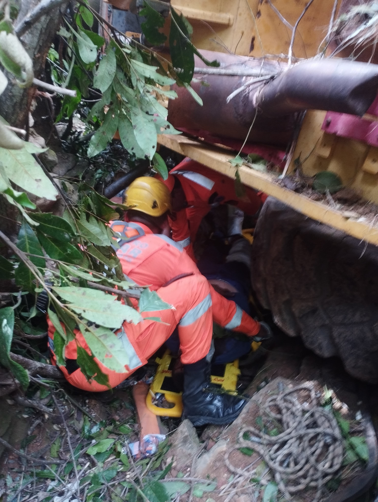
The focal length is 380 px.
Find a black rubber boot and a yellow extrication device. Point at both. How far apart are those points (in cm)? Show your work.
Black rubber boot: pixel (206, 398), depth ≈ 169.2 cm
Yellow extrication device: pixel (175, 397), depth ≈ 179.7 cm
Difference across the image ≈ 14.5 cm
Depth difference = 179.7 - 169.2 = 10.5 cm
Distance = √(difference across the image² + depth difference²) = √(14.5² + 10.5²) = 17.9 cm
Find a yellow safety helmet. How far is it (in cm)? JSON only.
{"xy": [148, 196], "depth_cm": 192.2}
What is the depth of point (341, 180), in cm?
116.4
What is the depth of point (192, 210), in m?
2.227
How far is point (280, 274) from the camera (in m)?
1.525
